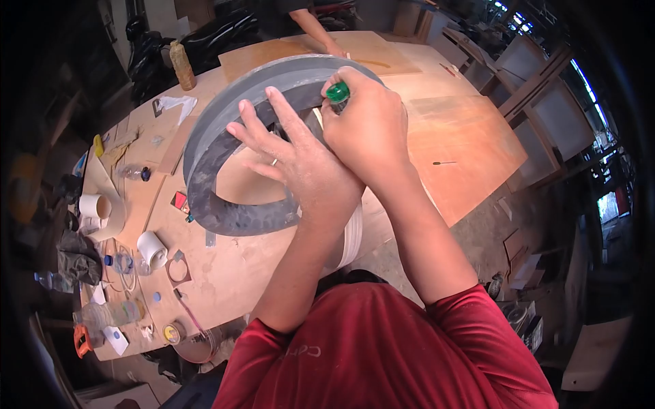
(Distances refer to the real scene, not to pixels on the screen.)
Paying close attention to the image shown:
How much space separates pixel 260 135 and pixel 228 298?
1.865 ft

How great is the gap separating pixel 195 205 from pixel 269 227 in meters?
0.28

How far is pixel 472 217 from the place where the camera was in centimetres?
166.3

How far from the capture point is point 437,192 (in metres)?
0.73

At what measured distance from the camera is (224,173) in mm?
677

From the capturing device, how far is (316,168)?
215mm

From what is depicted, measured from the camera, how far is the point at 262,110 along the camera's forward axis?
0.718ft

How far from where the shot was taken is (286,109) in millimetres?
197

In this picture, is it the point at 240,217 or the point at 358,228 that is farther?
the point at 240,217

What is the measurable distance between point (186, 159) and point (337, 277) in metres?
1.29

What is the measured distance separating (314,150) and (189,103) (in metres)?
0.95

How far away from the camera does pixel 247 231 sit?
517 millimetres

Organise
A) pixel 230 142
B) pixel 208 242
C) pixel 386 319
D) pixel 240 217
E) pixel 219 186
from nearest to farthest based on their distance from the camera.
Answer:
pixel 230 142 → pixel 386 319 → pixel 240 217 → pixel 208 242 → pixel 219 186

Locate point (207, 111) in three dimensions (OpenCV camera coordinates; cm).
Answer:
(-17.3, -14.4, 23.8)

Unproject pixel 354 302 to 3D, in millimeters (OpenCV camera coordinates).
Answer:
(46, 160, 345)

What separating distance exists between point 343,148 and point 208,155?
17.6cm

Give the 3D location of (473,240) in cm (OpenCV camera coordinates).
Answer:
(140.4, 27.1, 166.7)

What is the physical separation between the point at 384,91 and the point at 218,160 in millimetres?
223

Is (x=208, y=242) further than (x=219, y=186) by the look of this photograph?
No

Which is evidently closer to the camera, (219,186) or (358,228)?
(358,228)

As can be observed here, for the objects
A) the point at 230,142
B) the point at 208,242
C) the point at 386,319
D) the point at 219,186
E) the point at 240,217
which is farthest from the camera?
the point at 219,186

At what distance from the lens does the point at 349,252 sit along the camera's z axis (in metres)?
0.33

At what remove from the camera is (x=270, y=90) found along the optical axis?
191 mm
